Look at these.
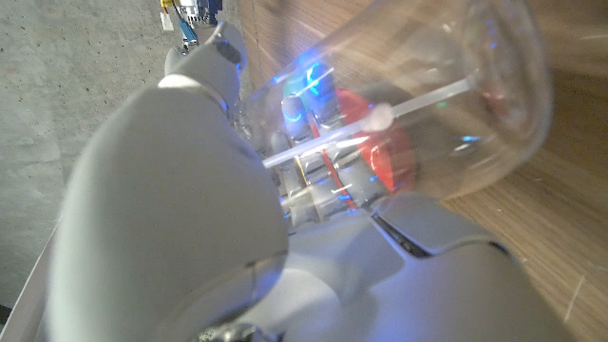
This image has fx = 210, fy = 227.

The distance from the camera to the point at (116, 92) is 0.80 meters.
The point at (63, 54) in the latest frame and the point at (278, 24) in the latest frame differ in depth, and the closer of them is the point at (278, 24) in the latest frame.
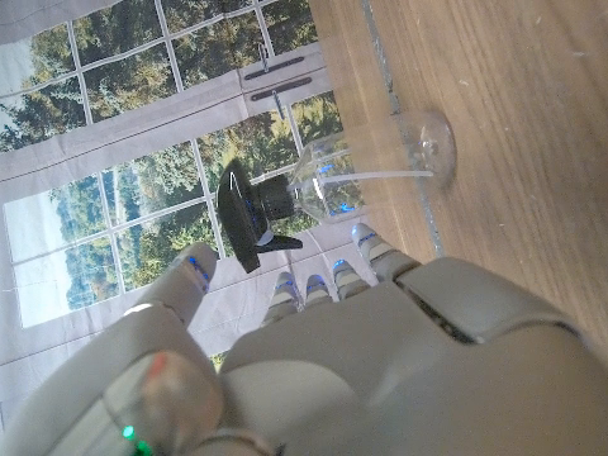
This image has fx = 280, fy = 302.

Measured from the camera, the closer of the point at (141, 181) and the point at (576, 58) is the point at (576, 58).
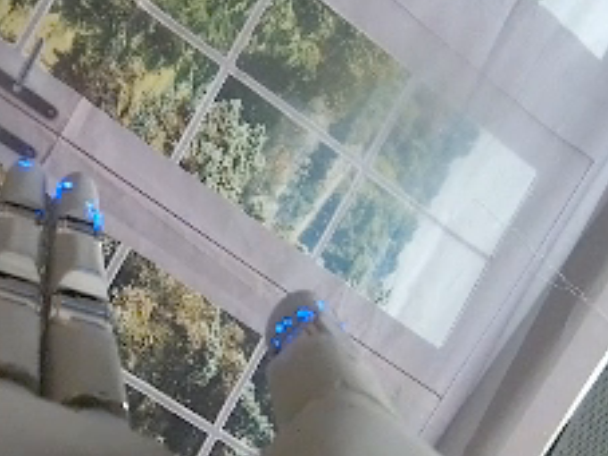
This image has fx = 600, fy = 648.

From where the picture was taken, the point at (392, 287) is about 0.79 meters away.
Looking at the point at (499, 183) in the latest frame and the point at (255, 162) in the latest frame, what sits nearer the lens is the point at (255, 162) in the latest frame.
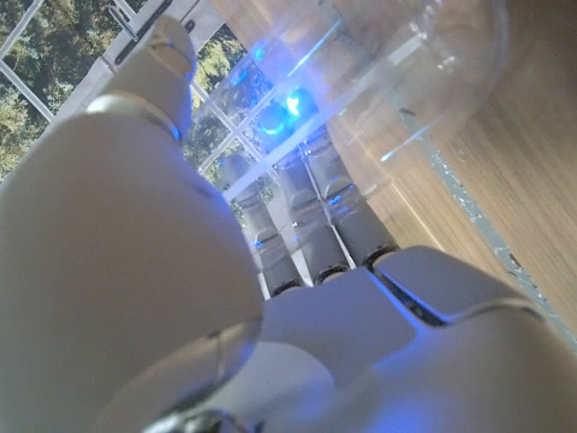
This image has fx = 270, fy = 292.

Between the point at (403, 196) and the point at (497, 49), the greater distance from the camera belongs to the point at (403, 196).
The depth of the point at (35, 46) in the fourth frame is 0.42 meters.
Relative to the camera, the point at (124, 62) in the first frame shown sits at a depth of 0.76 meters.
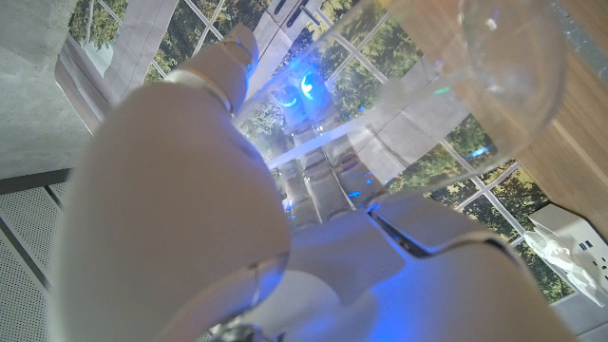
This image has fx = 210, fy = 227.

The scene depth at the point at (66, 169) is 1.20 meters.
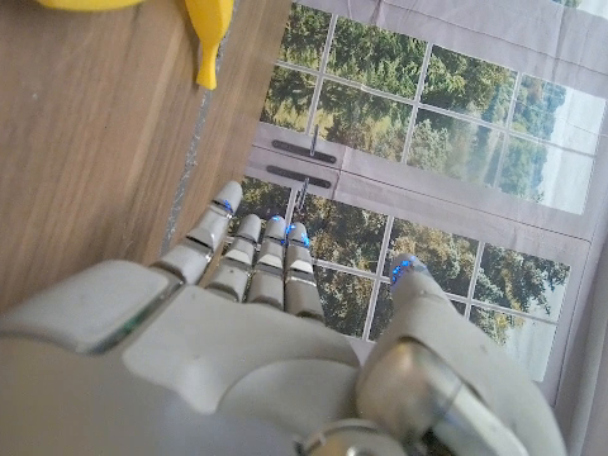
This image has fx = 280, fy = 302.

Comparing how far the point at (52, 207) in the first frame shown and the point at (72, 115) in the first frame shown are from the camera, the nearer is the point at (72, 115) in the first frame shown.
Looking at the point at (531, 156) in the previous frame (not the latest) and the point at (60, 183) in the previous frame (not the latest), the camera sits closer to the point at (531, 156) in the previous frame (not the latest).
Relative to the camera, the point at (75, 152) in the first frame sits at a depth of 0.86 meters.
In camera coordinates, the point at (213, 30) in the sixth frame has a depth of 0.21 meters.
